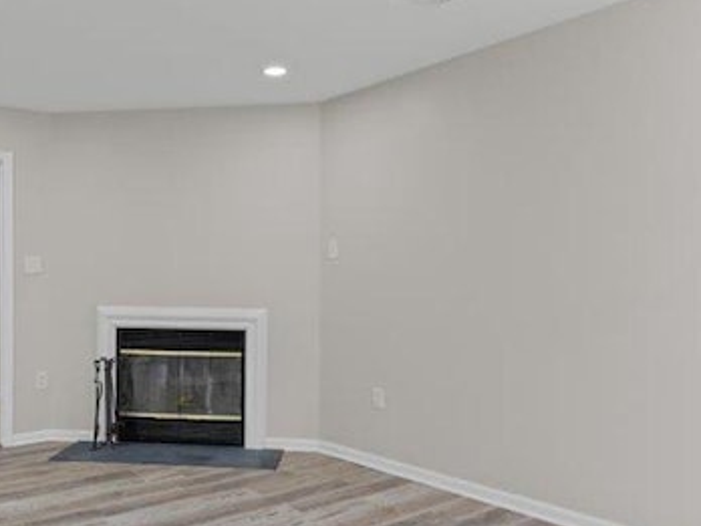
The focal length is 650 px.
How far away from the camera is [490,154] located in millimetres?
3863

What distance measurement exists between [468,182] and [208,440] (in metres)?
2.59

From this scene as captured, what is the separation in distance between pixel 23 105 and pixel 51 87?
21.6 inches

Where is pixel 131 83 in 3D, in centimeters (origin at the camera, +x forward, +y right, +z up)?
(415, -145, 119)

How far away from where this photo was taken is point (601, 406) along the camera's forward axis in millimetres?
3378

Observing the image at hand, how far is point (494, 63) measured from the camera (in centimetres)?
386

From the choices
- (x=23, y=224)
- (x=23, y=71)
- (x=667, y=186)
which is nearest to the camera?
(x=667, y=186)

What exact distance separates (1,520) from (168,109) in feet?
10.1

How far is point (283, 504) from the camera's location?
3.52 m

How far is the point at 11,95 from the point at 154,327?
1.94 metres

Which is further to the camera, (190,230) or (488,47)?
(190,230)

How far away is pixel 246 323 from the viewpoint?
15.5 ft

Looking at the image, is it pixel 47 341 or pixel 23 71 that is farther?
pixel 47 341

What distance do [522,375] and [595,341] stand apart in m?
0.43

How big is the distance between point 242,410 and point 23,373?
169cm

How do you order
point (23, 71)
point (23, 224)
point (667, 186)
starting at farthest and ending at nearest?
point (23, 224)
point (23, 71)
point (667, 186)

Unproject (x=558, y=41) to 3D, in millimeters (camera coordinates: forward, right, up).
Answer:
(3593, 1032, 1128)

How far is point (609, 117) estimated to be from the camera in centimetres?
339

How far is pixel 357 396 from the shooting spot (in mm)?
4523

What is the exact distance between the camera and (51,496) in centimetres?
341

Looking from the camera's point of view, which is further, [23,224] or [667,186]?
[23,224]

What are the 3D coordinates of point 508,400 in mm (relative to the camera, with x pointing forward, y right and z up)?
(3716, 834, -752)

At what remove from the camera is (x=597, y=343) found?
11.2 ft
